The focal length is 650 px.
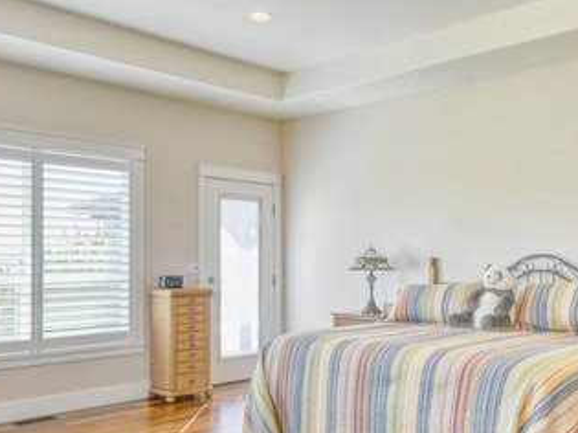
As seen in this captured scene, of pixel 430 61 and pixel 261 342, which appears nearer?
pixel 430 61

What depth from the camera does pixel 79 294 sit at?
504 centimetres

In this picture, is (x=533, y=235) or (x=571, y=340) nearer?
(x=571, y=340)

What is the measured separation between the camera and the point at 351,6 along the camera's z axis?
429 centimetres

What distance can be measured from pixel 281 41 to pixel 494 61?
60.4 inches

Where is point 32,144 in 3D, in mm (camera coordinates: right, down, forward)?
(-1904, -532, 4818)

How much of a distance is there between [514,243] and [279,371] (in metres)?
2.21

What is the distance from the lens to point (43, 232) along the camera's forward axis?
4.83 m

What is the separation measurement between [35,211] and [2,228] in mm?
284

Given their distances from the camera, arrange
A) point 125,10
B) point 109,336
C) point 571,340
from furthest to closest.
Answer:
point 109,336 → point 125,10 → point 571,340

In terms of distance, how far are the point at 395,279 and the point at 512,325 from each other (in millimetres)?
1541

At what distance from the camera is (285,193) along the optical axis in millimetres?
6634

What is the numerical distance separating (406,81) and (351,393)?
273 centimetres

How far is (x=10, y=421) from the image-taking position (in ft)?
14.9

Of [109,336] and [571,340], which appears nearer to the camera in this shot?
[571,340]

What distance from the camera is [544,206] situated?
188 inches

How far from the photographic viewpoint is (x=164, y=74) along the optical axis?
4.96m

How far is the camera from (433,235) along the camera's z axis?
17.8ft

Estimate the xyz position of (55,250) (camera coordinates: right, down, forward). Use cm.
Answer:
(-178, 26, 491)

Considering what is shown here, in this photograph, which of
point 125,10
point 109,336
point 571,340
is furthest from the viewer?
point 109,336

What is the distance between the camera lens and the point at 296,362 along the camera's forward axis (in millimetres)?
3707

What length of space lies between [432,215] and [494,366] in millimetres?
2612

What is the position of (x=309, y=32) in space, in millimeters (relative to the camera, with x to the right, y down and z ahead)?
(141, -1307, 4751)
